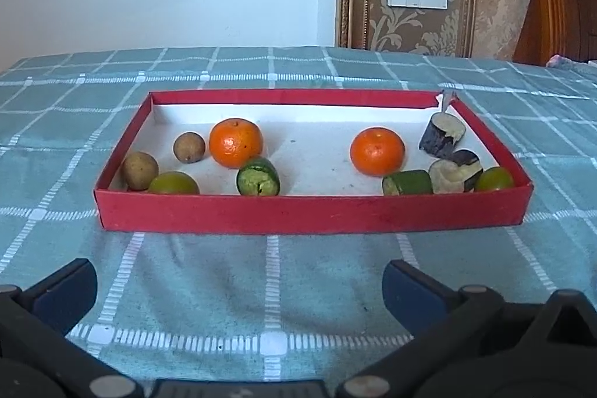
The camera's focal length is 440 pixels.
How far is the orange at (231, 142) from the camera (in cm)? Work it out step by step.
Actual span ≈ 4.3 cm
Opposite edges: (212, 155), (257, 127)
Span in the image = √((257 - 212)² + (155 - 127)²) = 53 px
Distance = focal length × actual span / span in the image = 440 × 4.3 / 53 = 35.7 cm
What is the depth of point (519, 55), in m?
1.089
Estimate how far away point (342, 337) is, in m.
0.209
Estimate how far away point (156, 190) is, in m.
0.293
